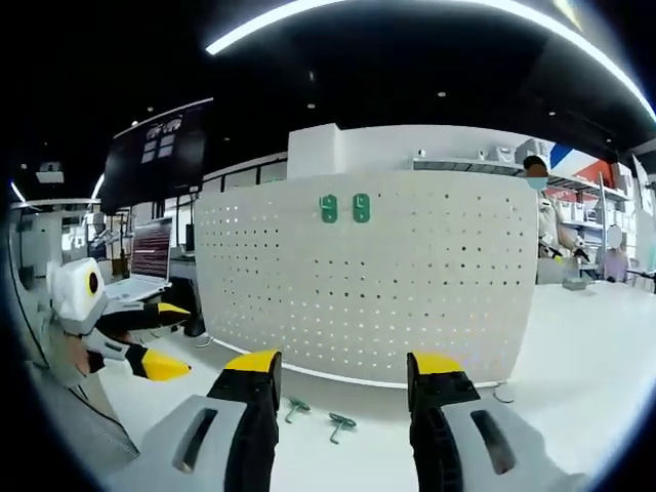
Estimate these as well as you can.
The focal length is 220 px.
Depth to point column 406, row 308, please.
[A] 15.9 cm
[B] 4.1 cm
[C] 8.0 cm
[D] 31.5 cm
D
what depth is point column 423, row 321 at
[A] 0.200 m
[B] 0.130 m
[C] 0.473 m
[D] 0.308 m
D
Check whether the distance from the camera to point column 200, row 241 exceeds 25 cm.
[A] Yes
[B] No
A
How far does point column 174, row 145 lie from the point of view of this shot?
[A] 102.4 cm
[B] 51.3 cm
B
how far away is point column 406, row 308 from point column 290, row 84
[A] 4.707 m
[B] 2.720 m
B
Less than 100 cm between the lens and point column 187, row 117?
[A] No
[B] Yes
B
